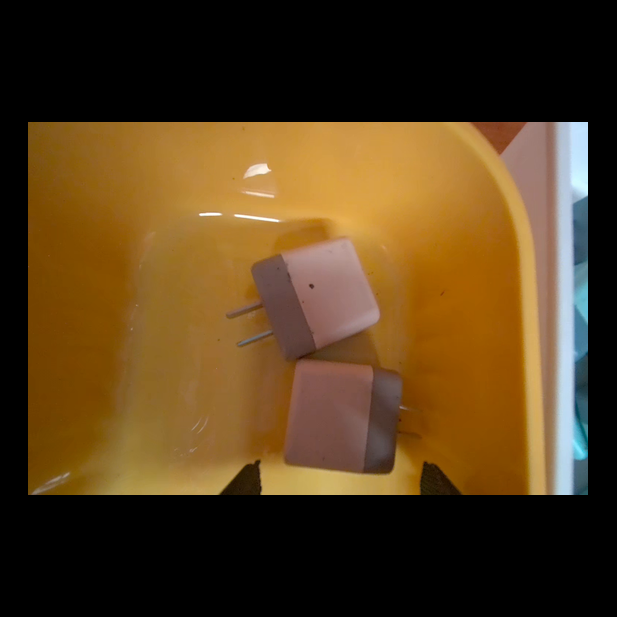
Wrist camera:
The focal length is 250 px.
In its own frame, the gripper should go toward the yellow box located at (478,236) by 0.05 meters to the right and 0.08 meters up.
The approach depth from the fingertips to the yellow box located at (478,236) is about 0.03 meters.
